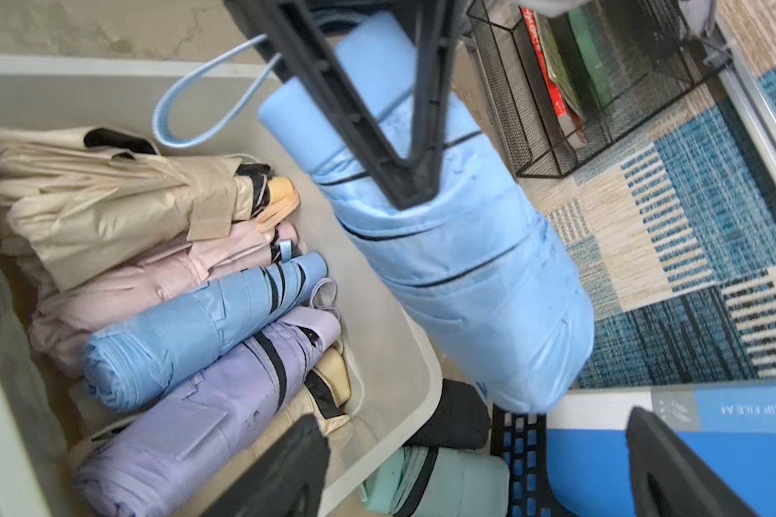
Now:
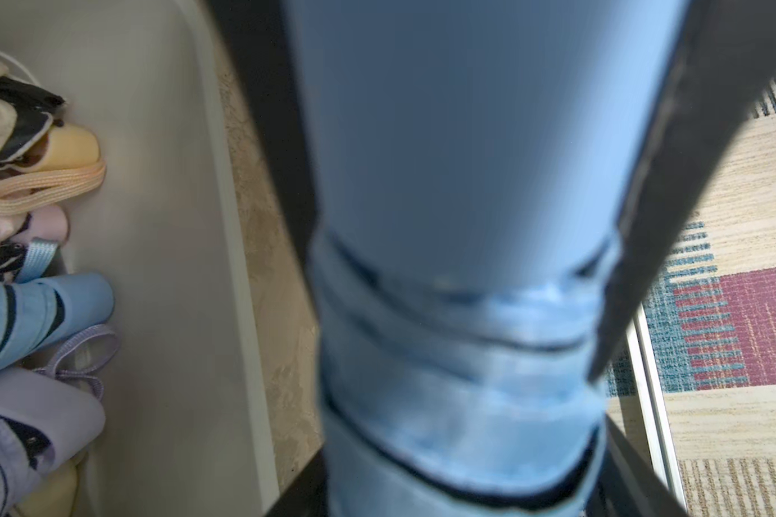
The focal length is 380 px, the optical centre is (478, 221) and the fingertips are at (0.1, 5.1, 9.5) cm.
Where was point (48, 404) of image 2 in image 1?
[313, 318]
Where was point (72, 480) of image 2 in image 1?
[340, 361]
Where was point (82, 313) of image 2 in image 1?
[313, 273]
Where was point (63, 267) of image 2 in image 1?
[301, 253]
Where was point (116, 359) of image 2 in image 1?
[338, 295]
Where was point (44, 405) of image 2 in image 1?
[311, 318]
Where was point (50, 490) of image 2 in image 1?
[331, 364]
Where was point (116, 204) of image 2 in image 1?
[313, 213]
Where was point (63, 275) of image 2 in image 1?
[300, 256]
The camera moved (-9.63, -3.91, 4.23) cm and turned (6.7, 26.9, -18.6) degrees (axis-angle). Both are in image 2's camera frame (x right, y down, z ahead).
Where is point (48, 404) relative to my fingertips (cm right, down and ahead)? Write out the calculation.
In image 1: (313, 318)
Lens distortion: small
Without the rotation = (313, 318) rotated by (-6.7, -26.9, 18.6) degrees = (-44, 298)
Disparity in y = 298 - 404 = -106 px
Pixels from centre = 298 - 221 = 77 px
Depth = (focal length × move down - pixels from centre × move ahead) / disparity = (380 × (-3.91) - 77 × 4.23) / (-106) = (-1485.8 - 325.71) / (-106) = -1811.51 / (-106) = 17.1 cm
Right of the camera ≈ -19.5 cm
Down from the camera ≈ 7.8 cm
Offset = (right, down, depth) - fingertips = (-19.5, 7.8, 17.1) - (0.1, 5.1, 9.5) = (-19.6, 2.7, 7.6) cm
Between the fingers? no
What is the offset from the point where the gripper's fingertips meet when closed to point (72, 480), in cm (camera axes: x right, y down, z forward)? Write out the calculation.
In image 1: (340, 361)
Lens distortion: small
Without the rotation = (340, 361) rotated by (-6.7, -26.9, 18.6) degrees = (-20, 371)
Disparity in y = 371 - 480 = -109 px
Pixels from centre = 371 - 221 = 150 px
Depth = (focal length × move down - pixels from centre × move ahead) / disparity = (380 × (-3.91) - 150 × 4.23) / (-109) = (-1485.8 - 634.5) / (-109) = -2120.3 / (-109) = 19.5 cm
Right of the camera ≈ -21.0 cm
Down from the camera ≈ 12.5 cm
Offset = (right, down, depth) - fingertips = (-21.0, 12.5, 19.5) - (0.1, 5.1, 9.5) = (-21.1, 7.4, 10.0) cm
Between the fingers? no
